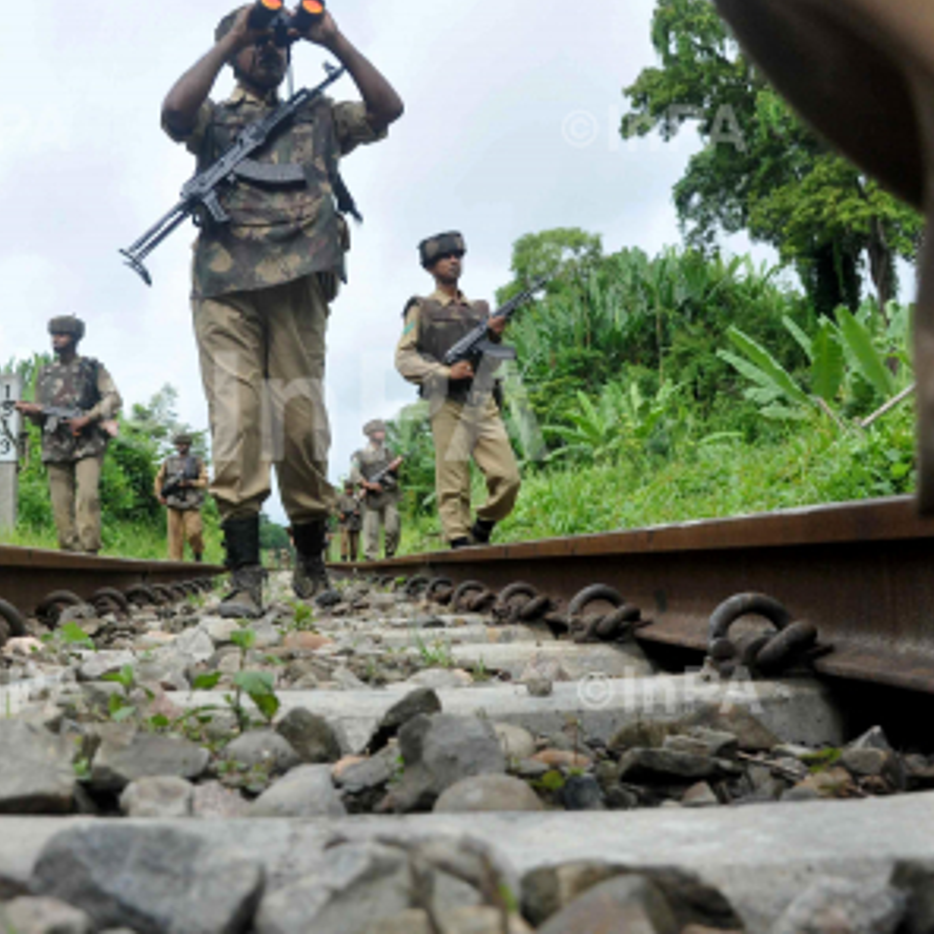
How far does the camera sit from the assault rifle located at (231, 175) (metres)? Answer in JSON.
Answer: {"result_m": 4.235}
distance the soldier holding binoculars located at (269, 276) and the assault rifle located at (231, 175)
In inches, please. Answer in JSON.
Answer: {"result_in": 14.0}
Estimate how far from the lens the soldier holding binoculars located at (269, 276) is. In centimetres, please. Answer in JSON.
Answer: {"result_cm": 406.6}
